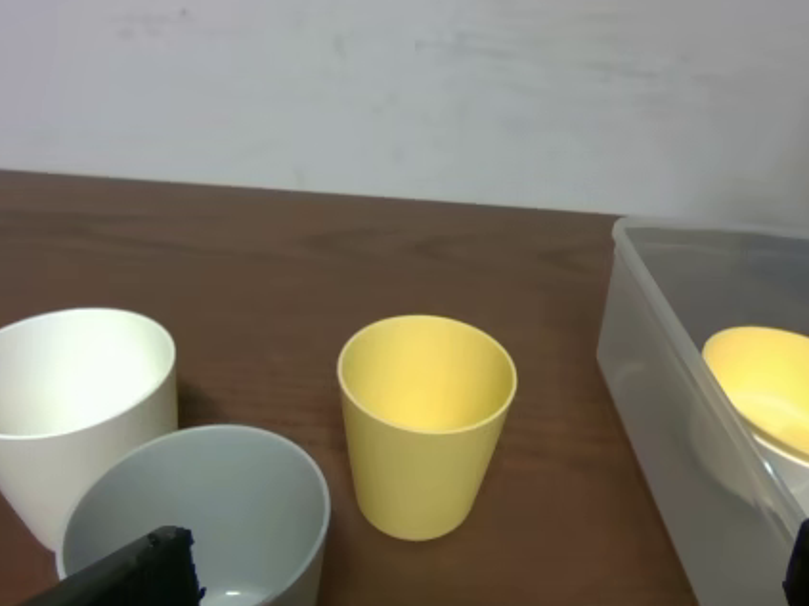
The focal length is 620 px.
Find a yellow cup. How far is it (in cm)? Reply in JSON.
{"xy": [423, 366], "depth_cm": 30.0}
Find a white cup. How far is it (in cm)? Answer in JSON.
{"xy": [58, 389], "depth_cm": 26.6}
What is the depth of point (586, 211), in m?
0.627
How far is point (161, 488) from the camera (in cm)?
21.7
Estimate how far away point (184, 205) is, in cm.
53.4
